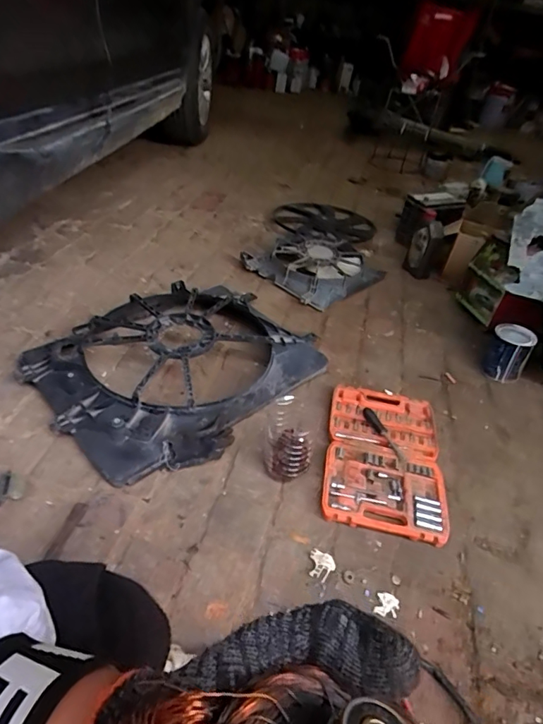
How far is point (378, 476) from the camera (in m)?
0.996
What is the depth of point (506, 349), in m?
1.212
